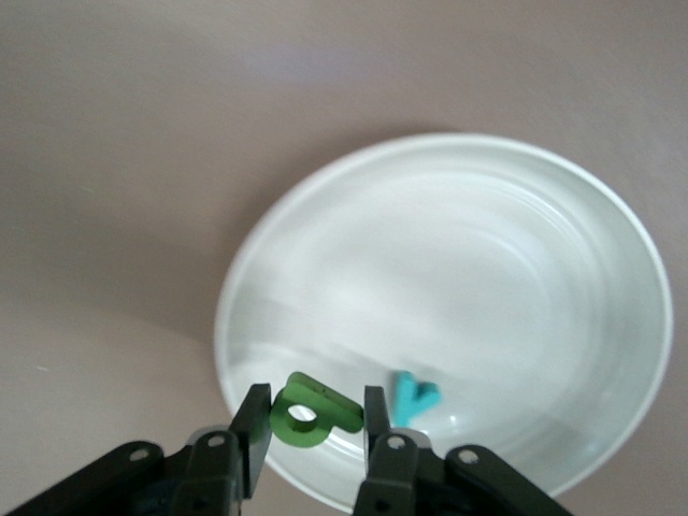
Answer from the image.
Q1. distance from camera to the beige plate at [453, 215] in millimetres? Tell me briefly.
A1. 181mm from the camera.

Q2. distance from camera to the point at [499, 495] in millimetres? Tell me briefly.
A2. 94mm from the camera.

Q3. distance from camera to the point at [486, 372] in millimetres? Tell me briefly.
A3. 209mm from the camera.

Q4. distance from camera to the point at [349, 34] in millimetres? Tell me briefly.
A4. 165mm from the camera.

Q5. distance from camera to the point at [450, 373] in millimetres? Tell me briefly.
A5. 210mm from the camera.

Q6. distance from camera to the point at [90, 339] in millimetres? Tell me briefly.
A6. 214mm from the camera.

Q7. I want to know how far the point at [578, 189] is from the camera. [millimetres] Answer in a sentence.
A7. The point at [578, 189] sits about 163mm away.

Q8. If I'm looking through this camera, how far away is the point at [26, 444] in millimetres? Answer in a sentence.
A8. The point at [26, 444] sits about 238mm away.

